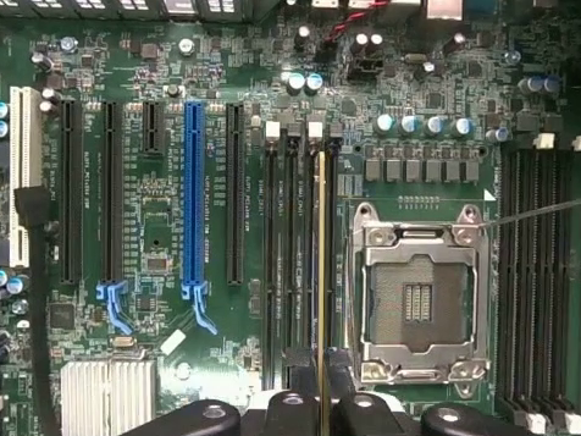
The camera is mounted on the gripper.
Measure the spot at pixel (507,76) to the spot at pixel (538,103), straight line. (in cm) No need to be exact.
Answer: The distance from the spot at pixel (507,76) to the spot at pixel (538,103) is 2 cm.
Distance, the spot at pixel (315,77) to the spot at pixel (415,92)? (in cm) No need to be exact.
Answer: From the spot at pixel (315,77) to the spot at pixel (415,92) it is 5 cm.
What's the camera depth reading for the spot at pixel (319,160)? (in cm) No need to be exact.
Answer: In camera coordinates, the spot at pixel (319,160) has a depth of 24 cm.
